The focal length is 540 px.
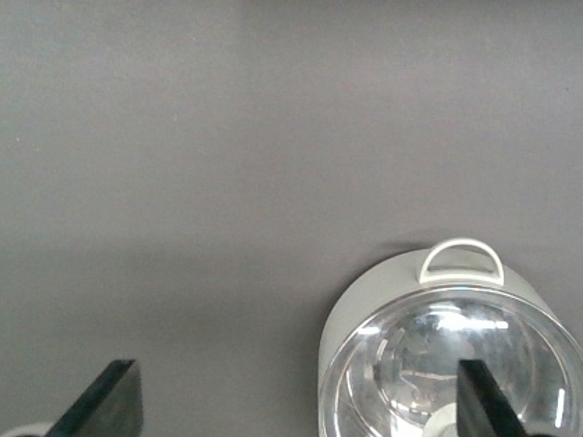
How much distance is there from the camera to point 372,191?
1.847 feet

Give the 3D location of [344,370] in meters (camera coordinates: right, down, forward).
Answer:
(0.046, 0.132, 0.472)

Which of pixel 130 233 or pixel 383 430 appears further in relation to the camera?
pixel 130 233

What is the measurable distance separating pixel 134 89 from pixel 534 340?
46.6 centimetres

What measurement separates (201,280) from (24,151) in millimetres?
234

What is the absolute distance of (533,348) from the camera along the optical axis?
508 millimetres

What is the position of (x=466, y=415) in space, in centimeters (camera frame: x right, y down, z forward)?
(4.5, 5.0, 13.8)

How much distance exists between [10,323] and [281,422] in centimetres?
32.4

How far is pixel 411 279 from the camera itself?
18.61 inches

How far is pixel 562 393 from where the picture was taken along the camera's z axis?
49.4 centimetres

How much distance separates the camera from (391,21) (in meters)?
0.53

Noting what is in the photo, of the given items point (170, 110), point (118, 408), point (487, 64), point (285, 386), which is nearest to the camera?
point (118, 408)

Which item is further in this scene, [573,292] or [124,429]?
[573,292]

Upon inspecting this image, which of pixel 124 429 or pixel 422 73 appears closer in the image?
pixel 124 429

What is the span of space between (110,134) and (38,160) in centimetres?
8.5

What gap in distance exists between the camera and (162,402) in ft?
2.07

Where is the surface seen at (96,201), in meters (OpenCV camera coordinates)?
(-0.208, -0.020, 0.590)

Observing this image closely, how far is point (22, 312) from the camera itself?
623 mm

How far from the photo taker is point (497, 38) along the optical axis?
0.52m

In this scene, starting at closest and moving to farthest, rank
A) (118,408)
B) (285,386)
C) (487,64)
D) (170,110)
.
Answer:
(118,408)
(487,64)
(170,110)
(285,386)

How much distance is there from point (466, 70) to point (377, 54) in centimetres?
9.2

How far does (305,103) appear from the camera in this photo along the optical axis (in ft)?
1.81

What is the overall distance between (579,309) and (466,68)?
0.29m
